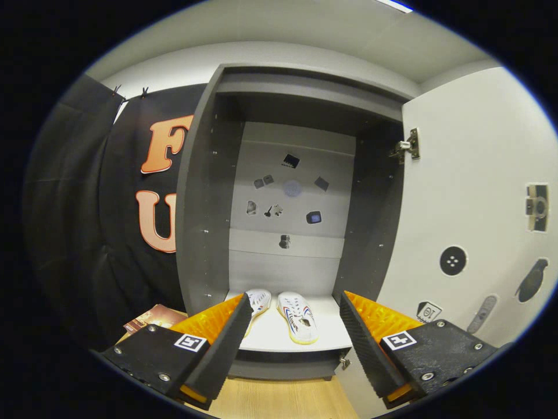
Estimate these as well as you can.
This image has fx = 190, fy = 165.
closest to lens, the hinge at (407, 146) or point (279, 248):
the hinge at (407, 146)
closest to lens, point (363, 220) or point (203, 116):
point (203, 116)
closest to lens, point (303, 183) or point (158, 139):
point (303, 183)
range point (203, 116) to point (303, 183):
367 mm
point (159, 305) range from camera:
585 mm
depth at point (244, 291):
551 mm
